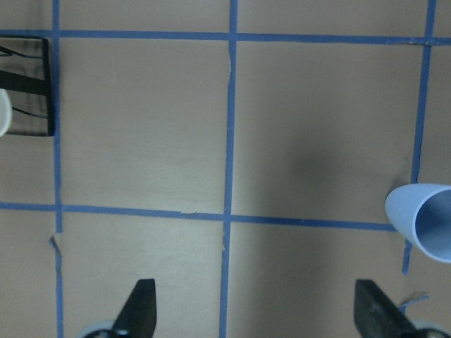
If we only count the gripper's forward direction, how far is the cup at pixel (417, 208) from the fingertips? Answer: 17.1cm
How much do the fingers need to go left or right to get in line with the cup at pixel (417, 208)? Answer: Right 17.8cm
